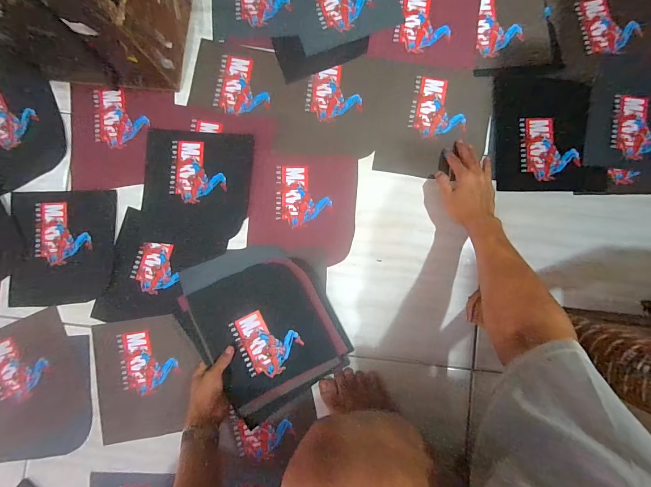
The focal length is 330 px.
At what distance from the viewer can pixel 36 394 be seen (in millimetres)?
630

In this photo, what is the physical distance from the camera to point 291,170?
629 mm

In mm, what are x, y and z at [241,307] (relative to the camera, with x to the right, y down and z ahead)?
(-157, 120, 611)

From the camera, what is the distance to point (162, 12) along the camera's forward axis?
540 millimetres

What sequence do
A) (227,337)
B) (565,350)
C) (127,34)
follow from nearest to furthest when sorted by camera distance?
(565,350)
(127,34)
(227,337)

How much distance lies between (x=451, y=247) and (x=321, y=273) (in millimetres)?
249

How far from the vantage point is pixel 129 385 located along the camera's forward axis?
2.059 ft

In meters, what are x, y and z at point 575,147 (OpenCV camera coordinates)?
(0.477, -0.184, 0.627)

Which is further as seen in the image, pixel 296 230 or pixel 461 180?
pixel 296 230

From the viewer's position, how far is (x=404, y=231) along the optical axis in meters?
0.620

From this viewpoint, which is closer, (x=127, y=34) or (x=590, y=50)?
(x=127, y=34)

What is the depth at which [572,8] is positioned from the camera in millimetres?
636

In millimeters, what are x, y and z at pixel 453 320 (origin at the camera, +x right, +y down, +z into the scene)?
(239, 144, 612)

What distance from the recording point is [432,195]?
624mm

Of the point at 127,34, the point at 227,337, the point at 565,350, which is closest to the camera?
the point at 565,350

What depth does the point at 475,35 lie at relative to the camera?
0.633 m

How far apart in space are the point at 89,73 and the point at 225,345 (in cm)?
57.7

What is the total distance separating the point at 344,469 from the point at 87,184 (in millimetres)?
724

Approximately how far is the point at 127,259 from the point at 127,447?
1.206 ft

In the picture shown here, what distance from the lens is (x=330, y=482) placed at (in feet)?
0.739

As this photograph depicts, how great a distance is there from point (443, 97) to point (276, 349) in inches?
22.55

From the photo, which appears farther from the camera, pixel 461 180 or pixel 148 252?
pixel 148 252

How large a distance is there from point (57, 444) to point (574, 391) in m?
0.850
